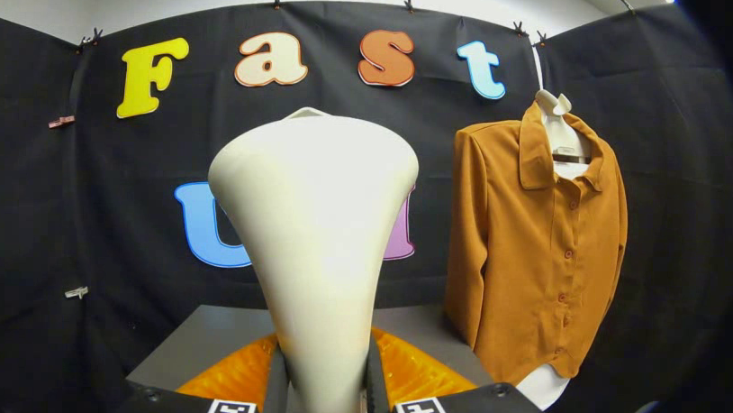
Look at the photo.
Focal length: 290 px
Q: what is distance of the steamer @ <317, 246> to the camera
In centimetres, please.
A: Its depth is about 10.4 cm.
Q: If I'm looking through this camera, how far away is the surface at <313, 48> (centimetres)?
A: Roughly 83.3 cm.
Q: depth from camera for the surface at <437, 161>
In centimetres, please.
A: Approximately 97.5 cm.
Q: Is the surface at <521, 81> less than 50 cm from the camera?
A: Nope
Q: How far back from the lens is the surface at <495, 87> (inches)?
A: Estimated at 40.1 in.
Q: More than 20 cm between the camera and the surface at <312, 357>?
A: Nope
